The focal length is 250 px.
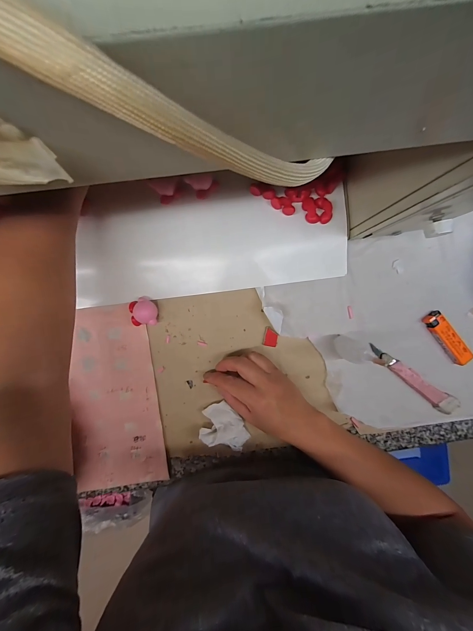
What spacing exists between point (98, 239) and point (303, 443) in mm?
362

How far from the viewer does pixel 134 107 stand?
60 mm

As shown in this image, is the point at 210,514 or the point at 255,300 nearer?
the point at 210,514

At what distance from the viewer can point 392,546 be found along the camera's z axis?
0.21 m

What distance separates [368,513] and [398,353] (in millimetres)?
201

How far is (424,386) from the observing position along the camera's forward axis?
337mm

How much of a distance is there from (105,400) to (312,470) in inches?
11.41

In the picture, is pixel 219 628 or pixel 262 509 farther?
pixel 262 509

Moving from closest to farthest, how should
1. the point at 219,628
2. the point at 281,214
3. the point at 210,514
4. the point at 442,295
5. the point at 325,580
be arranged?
1. the point at 219,628
2. the point at 325,580
3. the point at 210,514
4. the point at 281,214
5. the point at 442,295

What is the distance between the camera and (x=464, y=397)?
35.1cm

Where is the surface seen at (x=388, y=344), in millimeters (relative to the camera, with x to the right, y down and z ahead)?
(212, 40, 342)

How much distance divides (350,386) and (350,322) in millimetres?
89

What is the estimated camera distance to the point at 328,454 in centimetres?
30.6

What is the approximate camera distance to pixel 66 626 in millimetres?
137

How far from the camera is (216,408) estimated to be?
1.086 feet

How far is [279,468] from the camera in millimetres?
320

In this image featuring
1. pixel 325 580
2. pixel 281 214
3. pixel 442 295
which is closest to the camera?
pixel 325 580

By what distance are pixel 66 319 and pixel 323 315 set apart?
0.973 ft

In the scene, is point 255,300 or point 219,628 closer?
point 219,628

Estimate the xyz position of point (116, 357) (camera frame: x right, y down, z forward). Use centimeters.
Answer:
(-16.3, 5.7, 33.3)

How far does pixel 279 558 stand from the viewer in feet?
0.63

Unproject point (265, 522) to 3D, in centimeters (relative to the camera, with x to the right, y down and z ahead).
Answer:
(2.6, 18.5, 22.0)

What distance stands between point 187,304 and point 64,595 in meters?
0.26
